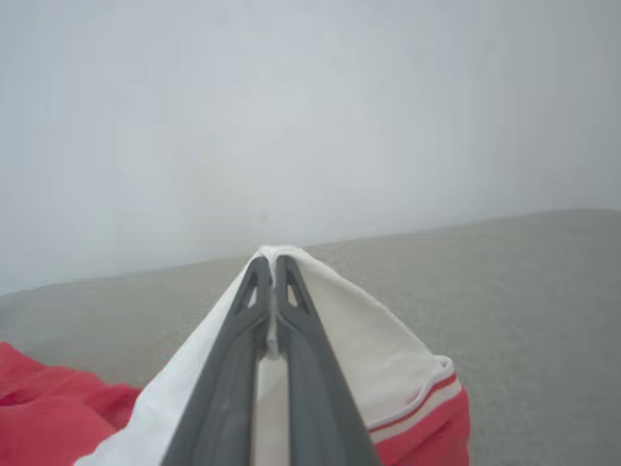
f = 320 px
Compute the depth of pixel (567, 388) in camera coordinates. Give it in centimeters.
Estimated at 19.7 cm.
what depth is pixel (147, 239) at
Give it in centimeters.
Roughly 62.3 cm.
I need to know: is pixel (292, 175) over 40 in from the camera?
No
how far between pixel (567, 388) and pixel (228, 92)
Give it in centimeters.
Looks like 53.8 cm.
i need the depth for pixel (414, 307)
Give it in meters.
Depth: 0.284 m.
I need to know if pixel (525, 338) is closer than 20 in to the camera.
Yes
